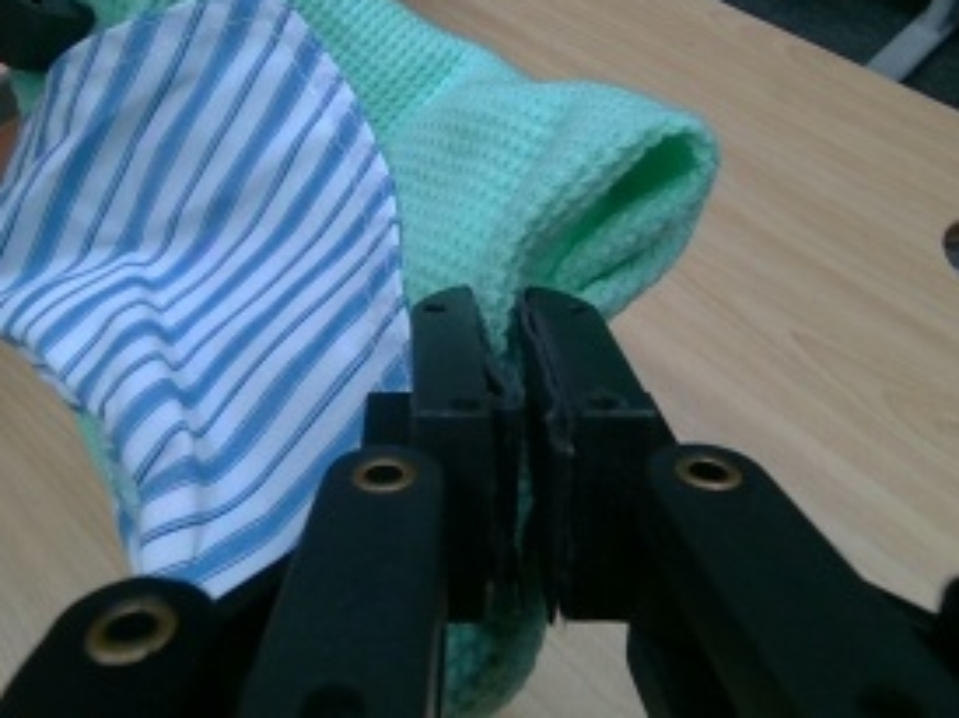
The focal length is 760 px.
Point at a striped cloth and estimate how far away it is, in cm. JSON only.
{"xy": [180, 260], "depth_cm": 14.7}
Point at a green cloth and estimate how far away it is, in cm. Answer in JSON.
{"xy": [551, 173], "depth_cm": 10.7}
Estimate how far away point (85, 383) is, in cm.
12.4
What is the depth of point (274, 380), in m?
0.116
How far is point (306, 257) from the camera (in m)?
0.134
